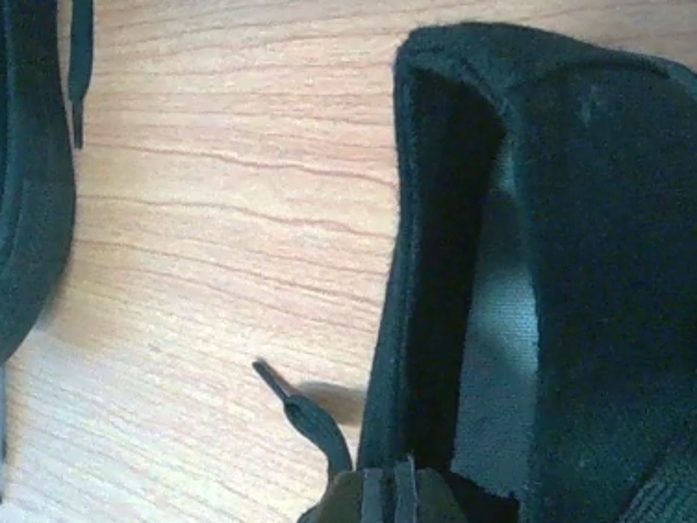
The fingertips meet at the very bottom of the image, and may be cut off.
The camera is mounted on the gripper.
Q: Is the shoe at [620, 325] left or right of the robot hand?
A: Right!
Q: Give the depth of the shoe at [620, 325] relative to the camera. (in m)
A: It's roughly 0.113 meters from the lens.
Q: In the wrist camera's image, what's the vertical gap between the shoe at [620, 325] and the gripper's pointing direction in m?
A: Shift 0.012 meters up to line up.
